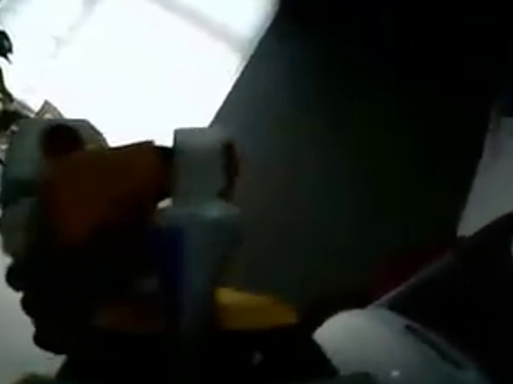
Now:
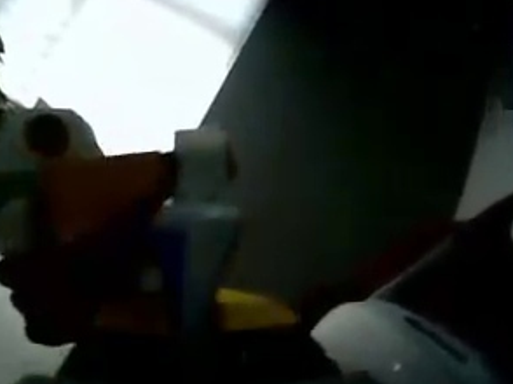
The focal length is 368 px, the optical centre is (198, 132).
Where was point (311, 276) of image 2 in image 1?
[311, 288]
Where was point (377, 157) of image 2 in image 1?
[382, 171]
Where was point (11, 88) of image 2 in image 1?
[18, 88]
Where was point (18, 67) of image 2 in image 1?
[26, 69]
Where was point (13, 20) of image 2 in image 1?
[22, 21]
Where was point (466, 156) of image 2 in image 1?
[470, 171]
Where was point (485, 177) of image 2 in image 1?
[487, 194]
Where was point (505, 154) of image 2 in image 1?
[507, 173]
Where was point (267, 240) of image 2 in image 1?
[269, 250]
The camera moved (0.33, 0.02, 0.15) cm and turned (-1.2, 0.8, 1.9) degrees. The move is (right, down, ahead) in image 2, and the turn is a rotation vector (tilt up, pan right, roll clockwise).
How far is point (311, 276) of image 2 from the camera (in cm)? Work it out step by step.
Match in image 1: (311, 288)
Lens distortion: too large to triangulate
Depth ≈ 230.7 cm
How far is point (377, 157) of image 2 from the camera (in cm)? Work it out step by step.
Match in image 1: (382, 171)
Lens distortion: too large to triangulate
Depth ≈ 245.6 cm
